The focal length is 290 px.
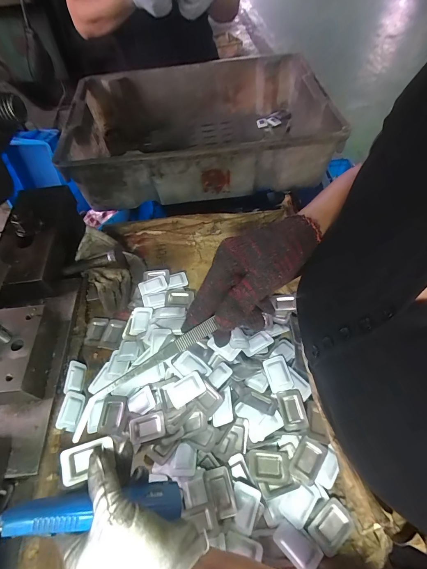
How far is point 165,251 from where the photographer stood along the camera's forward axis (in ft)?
1.564

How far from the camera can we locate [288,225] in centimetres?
31.3

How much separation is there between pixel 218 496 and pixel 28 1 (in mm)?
1349

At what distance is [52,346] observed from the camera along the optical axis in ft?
1.171

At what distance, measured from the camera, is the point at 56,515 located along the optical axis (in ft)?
0.695

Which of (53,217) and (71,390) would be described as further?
(53,217)

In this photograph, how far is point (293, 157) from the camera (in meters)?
0.587

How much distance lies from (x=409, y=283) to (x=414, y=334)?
3.7 cm

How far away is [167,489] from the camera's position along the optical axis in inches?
9.71

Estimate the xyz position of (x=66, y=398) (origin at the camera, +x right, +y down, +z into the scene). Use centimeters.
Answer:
(-16.7, 13.0, 33.1)

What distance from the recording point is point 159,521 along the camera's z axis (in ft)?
0.667

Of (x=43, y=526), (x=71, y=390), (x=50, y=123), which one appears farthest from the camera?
(x=50, y=123)

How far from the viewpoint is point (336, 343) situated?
0.847 feet

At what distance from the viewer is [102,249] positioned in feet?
1.458

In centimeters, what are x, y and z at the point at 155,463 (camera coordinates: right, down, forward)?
(-6.0, 18.6, 30.2)

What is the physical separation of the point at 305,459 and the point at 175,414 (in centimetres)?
14.2

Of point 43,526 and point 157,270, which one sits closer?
point 43,526

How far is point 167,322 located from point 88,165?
368 mm

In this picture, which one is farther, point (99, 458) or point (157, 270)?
point (157, 270)

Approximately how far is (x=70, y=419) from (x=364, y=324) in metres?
0.319

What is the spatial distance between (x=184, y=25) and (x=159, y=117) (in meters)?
0.225

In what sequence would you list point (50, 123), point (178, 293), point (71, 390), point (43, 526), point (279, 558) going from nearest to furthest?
point (43, 526) < point (279, 558) < point (71, 390) < point (178, 293) < point (50, 123)

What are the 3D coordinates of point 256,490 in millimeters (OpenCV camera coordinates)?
(41, 199, 281)
